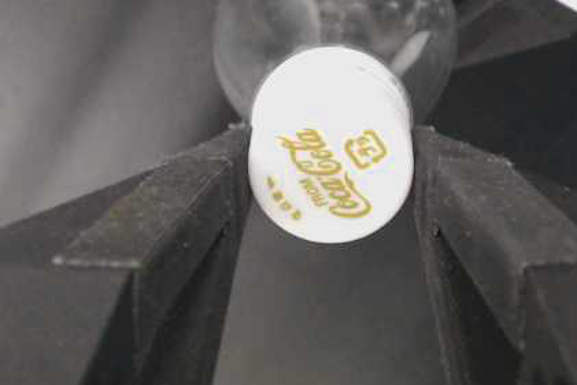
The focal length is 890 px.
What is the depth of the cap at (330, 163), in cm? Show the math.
Real span ≈ 3.6 cm
Edge pixels: (330, 45), (330, 243)
Span in pixels = 243 - 45 = 198 px
Depth = focal length × real span / span in pixels = 890 × 3.6 / 198 = 16.2 cm
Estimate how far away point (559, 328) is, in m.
0.080
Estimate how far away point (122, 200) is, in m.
0.111
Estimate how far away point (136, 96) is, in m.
0.348
